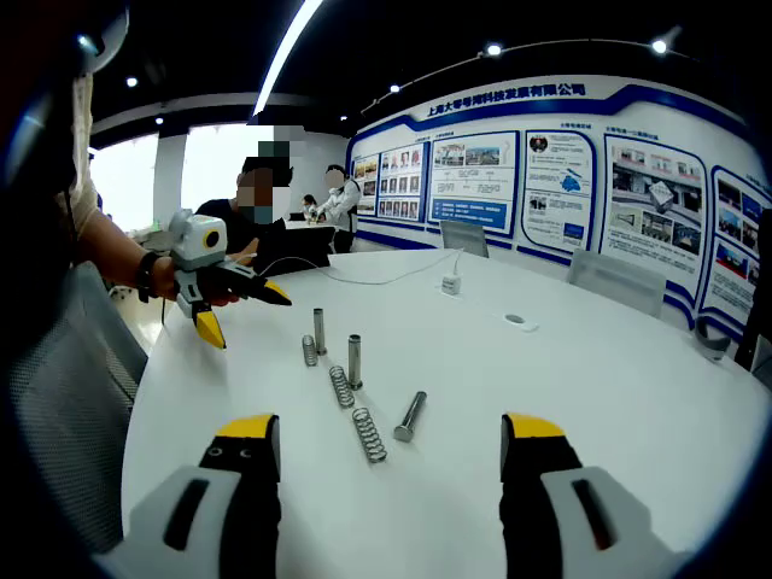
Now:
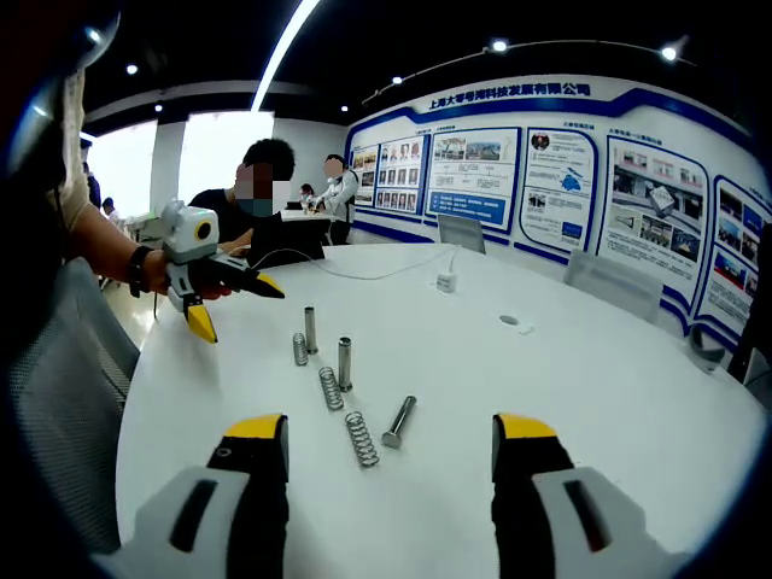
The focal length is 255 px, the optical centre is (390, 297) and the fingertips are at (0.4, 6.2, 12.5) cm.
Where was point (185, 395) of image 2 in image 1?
[193, 398]
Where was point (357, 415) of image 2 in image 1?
[364, 411]
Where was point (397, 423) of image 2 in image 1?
[408, 418]
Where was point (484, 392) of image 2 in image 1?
[490, 389]
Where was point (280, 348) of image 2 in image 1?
[289, 350]
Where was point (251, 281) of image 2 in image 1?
[259, 288]
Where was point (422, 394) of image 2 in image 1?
[430, 390]
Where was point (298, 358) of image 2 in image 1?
[308, 359]
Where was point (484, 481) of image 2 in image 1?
[492, 480]
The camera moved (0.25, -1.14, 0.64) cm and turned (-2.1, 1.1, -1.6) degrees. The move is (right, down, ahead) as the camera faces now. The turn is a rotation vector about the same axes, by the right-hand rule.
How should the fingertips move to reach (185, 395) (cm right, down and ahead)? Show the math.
Match in image 1: (193, 398)
Lens distortion: too large to triangulate
Depth by eye ~ 18.4 cm
Right of the camera ~ -21.2 cm
Down from the camera ~ 10.0 cm
Offset = (right, down, depth) - fingertips = (-21.2, 10.0, 18.4) - (0.4, 6.2, 12.5) = (-21.6, 3.8, 5.9) cm
Would closing now pinch that exact spot? no
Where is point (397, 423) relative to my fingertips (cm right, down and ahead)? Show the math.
Match in image 1: (408, 418)
Lens distortion: too large to triangulate
Depth by eye ~ 19.5 cm
Right of the camera ~ 0.5 cm
Down from the camera ~ 10.6 cm
Offset = (right, down, depth) - fingertips = (0.5, 10.6, 19.5) - (0.4, 6.2, 12.5) = (0.1, 4.4, 7.0) cm
Would closing now pinch that exact spot? no
